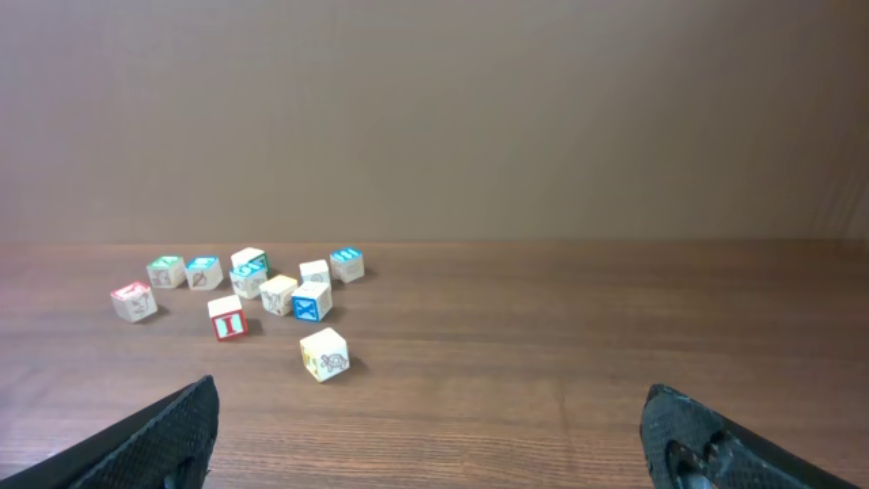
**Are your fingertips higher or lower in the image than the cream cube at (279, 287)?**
The fingertips are lower in the image.

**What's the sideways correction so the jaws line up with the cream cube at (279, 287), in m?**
Around 0.164 m left.

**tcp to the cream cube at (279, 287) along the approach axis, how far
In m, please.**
Close to 0.337 m.

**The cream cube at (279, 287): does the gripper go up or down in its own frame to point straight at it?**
You'd move down.

